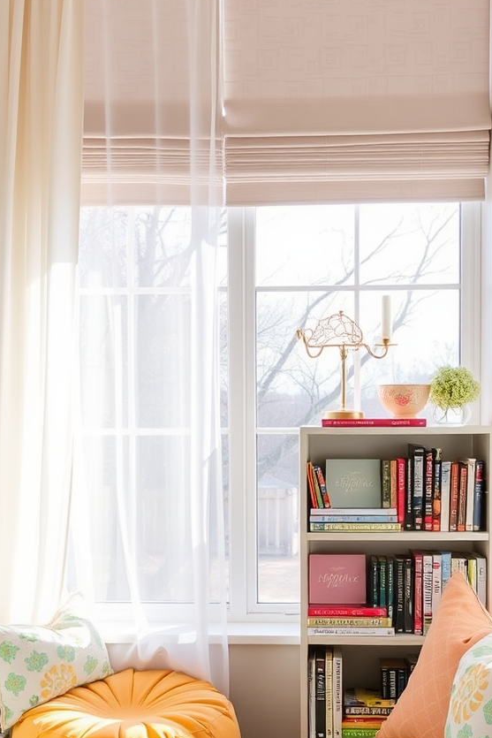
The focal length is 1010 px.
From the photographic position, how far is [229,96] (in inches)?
123

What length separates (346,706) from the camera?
289 centimetres

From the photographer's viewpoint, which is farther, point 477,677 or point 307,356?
point 307,356

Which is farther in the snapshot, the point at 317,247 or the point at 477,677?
the point at 317,247

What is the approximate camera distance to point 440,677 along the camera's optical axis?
2.58 metres

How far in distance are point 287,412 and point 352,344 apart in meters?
0.34

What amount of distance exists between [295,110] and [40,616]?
1.70m

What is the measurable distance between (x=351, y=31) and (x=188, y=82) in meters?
0.52

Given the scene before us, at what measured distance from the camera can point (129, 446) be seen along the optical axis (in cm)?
299

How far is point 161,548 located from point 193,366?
554 millimetres

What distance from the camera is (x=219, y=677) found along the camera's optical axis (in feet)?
9.74

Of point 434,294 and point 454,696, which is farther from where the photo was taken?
point 434,294

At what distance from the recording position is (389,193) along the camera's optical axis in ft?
10.2

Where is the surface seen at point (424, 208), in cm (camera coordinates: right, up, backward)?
(56, 51, -322)

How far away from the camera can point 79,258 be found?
3057 millimetres

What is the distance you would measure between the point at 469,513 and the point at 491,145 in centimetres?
111

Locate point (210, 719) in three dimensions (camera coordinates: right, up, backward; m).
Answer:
(-0.09, -0.94, -2.64)

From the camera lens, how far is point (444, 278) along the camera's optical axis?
321 centimetres

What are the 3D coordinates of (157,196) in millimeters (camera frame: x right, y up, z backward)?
(-264, 512, -3035)

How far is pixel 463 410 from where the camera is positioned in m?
3.18

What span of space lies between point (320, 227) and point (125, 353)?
753 mm
